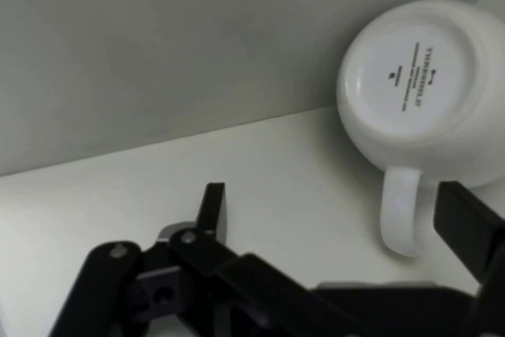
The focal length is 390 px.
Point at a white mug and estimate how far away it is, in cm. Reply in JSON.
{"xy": [447, 96], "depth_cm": 17.0}
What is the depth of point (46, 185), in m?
0.141
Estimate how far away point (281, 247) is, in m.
0.178
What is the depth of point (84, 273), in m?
0.099
